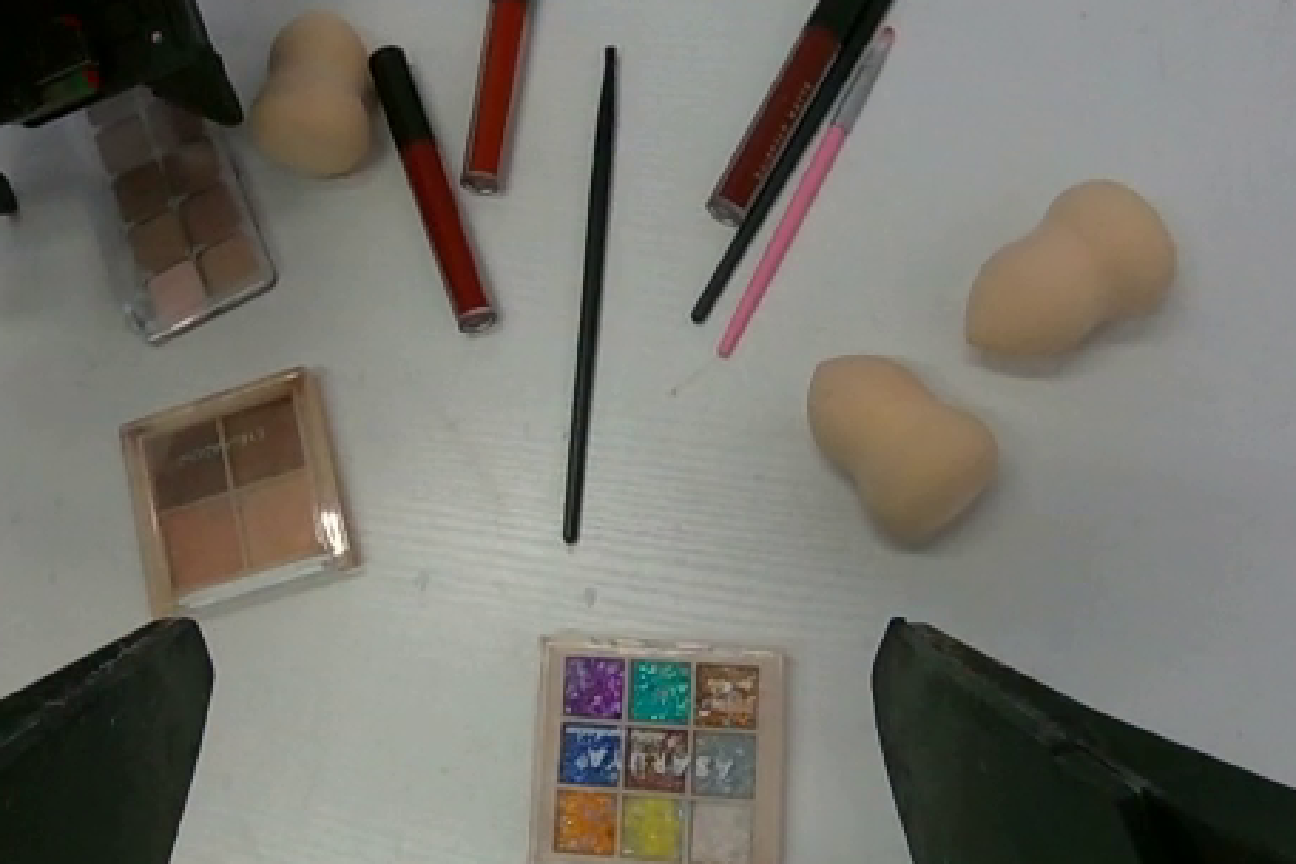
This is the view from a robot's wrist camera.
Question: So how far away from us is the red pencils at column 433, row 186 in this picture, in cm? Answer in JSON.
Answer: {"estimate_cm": 36.0}

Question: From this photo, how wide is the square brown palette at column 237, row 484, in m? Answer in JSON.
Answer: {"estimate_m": 0.070}

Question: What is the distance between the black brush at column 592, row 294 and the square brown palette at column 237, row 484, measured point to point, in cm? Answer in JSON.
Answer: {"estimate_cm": 12.8}

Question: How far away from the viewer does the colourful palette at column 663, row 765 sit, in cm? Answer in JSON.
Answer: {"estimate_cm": 31.6}

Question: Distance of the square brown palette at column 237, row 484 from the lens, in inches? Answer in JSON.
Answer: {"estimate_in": 14.1}

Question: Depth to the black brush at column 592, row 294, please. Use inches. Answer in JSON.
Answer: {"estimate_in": 13.8}

